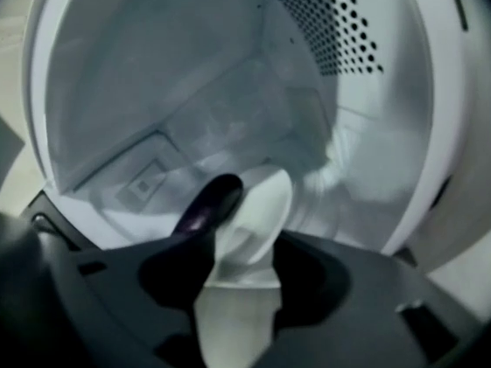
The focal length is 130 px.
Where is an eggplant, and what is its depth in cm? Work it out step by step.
Location: (212, 200)
Opposite edges: (195, 197), (222, 220)
Size in pixels = sqrt((222 - 195)^2 + (220 - 197)^2) = 35 px
Real size ≈ 3.6 cm
Depth = focal length * real size / size in pixels = 130 * 3.6 / 35 = 13.4 cm
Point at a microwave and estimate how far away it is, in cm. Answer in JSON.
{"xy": [176, 60], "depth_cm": 13.5}
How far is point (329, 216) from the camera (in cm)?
9.8
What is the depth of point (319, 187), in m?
0.127
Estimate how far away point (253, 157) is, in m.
0.261
